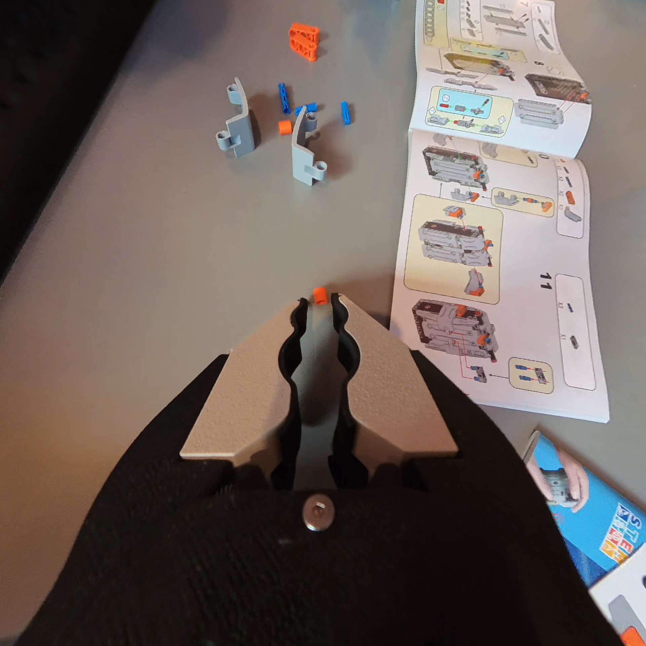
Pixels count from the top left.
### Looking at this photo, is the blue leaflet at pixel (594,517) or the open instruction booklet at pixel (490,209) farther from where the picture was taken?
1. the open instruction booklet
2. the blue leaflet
1.

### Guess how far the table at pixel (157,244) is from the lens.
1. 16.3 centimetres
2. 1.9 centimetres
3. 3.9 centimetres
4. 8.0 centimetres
1.

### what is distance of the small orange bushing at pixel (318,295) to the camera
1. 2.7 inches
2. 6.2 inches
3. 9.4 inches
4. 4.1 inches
2.

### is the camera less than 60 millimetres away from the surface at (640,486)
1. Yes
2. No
2.

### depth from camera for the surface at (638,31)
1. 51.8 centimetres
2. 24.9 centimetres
2.

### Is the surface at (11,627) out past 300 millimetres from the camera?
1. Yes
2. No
2.

